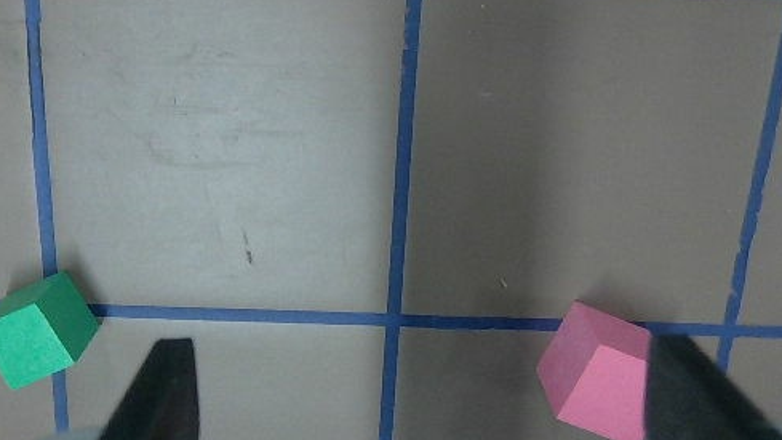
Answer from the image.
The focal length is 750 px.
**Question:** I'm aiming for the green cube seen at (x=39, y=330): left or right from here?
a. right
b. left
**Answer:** b

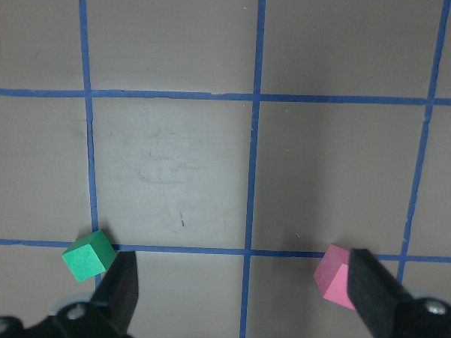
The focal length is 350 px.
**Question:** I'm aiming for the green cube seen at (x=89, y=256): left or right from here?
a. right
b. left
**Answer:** b

